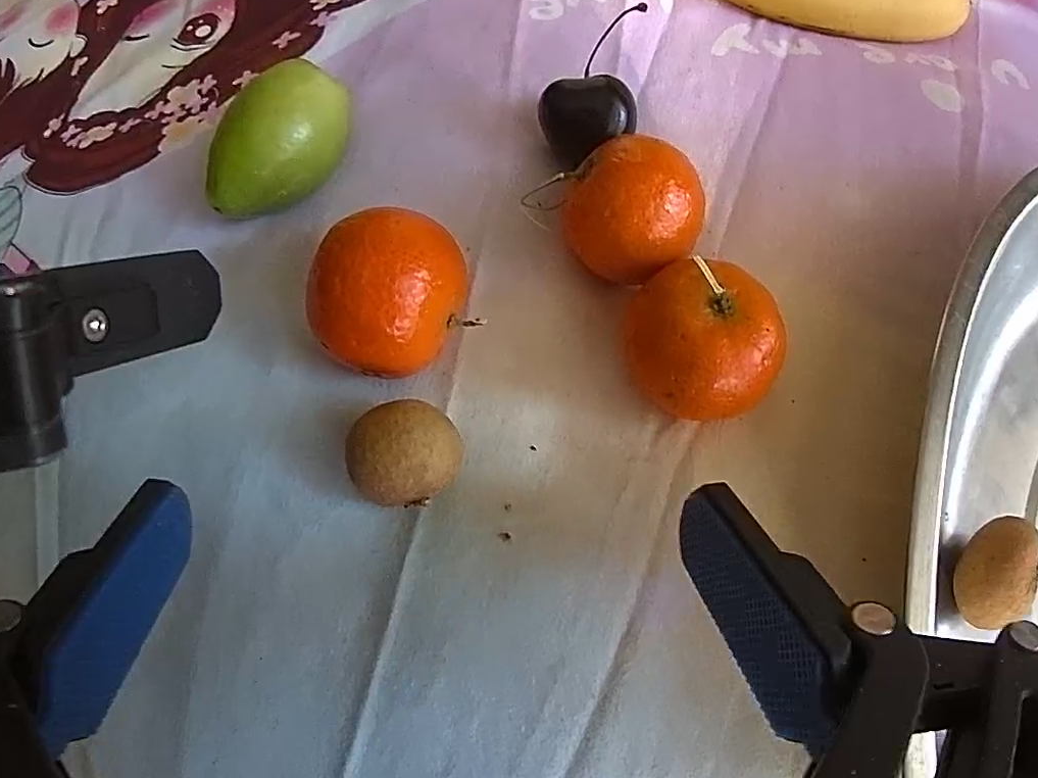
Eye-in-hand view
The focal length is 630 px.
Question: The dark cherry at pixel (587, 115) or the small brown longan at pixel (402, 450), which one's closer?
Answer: The small brown longan is the nearer one.

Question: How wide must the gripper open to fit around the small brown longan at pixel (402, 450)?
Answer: Close to 1.0 in.

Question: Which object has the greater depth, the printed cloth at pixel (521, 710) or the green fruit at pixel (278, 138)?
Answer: The green fruit is the farther one.

